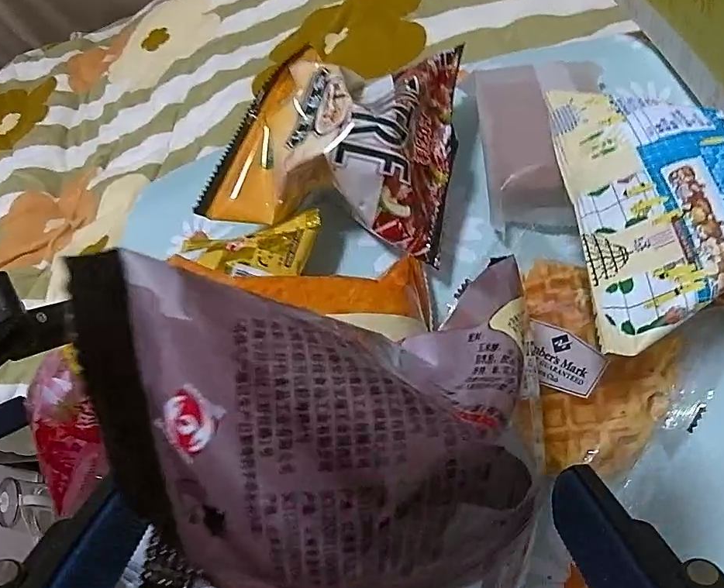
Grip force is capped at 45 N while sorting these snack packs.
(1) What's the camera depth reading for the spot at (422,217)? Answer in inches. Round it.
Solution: 8 inches
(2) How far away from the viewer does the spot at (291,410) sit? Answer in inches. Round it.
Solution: 3 inches
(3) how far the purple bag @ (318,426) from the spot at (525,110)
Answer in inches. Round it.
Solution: 8 inches
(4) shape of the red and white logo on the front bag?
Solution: roughly round
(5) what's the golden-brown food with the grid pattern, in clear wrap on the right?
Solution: It looks like a waffle in clear packaging.
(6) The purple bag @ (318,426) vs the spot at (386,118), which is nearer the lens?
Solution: the purple bag @ (318,426)
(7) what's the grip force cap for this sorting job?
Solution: The grip force cap is 45 N.
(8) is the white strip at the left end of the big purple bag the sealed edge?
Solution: That strip is black, not white.
